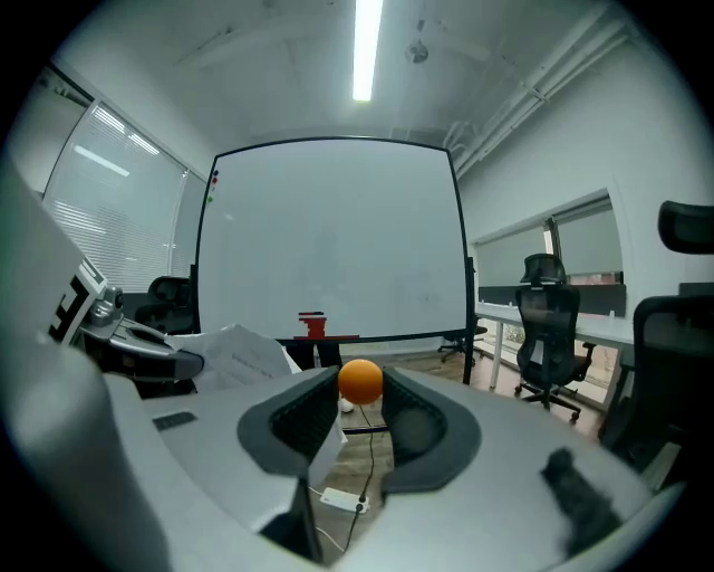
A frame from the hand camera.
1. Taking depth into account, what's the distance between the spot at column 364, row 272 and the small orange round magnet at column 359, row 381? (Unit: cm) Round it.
Roughly 54 cm
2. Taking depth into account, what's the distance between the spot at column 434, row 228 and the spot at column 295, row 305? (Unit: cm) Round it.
Roughly 64 cm
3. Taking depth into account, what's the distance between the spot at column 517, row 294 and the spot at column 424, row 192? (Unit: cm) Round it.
Roughly 110 cm
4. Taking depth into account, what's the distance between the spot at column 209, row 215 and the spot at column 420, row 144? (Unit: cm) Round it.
Roughly 106 cm
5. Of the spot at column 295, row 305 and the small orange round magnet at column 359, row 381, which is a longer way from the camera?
The spot at column 295, row 305
